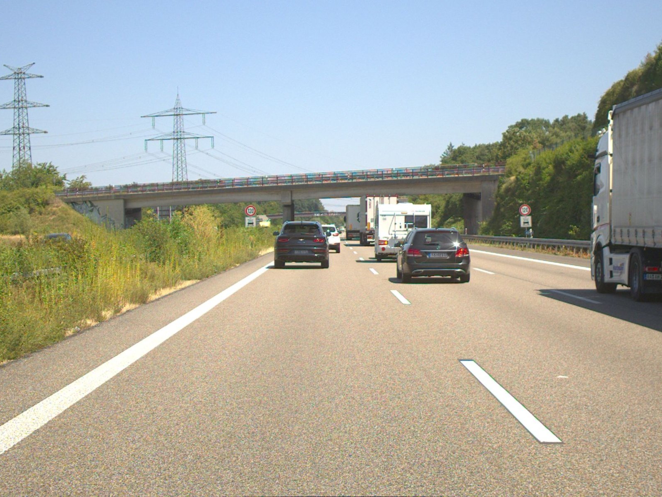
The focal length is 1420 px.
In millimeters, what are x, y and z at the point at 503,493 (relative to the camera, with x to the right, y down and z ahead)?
(991, 1392, 8130)

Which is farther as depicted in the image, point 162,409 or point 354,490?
point 162,409

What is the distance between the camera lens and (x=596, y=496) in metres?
7.99

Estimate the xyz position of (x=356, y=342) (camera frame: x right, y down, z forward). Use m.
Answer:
(0.33, 1.21, 18.28)

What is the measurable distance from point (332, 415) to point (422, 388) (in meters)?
2.10

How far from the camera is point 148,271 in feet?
101

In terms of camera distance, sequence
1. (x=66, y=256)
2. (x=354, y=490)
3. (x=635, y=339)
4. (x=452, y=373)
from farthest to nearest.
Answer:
1. (x=66, y=256)
2. (x=635, y=339)
3. (x=452, y=373)
4. (x=354, y=490)

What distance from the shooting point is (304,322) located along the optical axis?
72.2 feet

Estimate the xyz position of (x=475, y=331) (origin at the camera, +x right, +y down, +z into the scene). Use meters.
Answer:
(2.05, 1.18, 20.17)

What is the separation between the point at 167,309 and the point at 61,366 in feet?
33.6

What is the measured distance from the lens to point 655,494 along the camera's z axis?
8004 mm

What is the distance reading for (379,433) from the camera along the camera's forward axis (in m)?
10.3

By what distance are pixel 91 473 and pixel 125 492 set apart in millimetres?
621

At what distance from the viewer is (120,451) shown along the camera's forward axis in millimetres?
9566

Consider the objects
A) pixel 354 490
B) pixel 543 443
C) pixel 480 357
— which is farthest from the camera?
pixel 480 357

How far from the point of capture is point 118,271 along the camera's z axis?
93.5 ft

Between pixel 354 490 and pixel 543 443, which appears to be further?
pixel 543 443

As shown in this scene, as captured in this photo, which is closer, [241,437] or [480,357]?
[241,437]

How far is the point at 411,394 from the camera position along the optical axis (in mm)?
12816

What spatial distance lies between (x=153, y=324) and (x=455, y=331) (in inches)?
184

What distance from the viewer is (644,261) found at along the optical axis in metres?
28.8

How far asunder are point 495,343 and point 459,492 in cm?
1030

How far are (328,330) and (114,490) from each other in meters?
12.5
